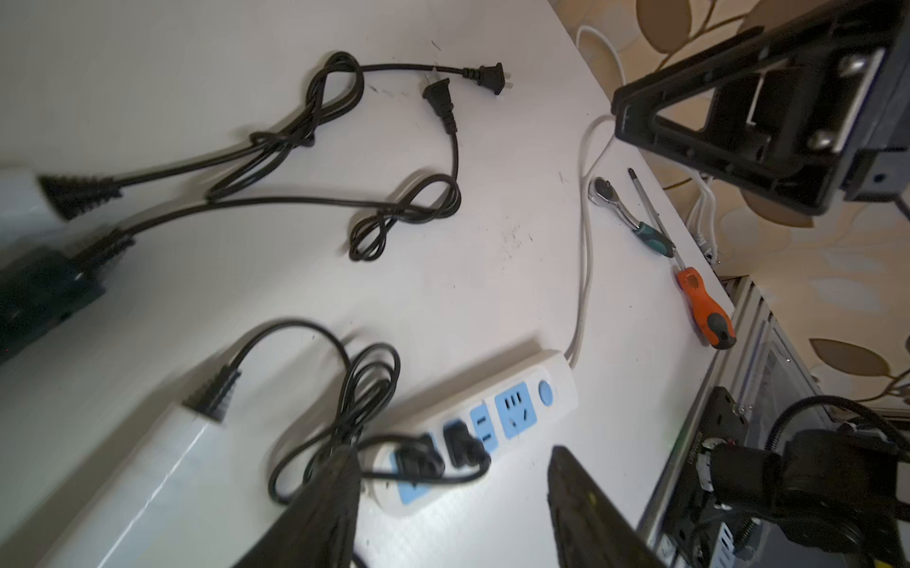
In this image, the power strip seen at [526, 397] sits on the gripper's right.
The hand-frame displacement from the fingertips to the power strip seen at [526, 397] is 6.1 cm to the right, 11.3 cm down and 13.5 cm forward.
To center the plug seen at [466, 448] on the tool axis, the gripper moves 0.9 cm to the right and 11.1 cm down.
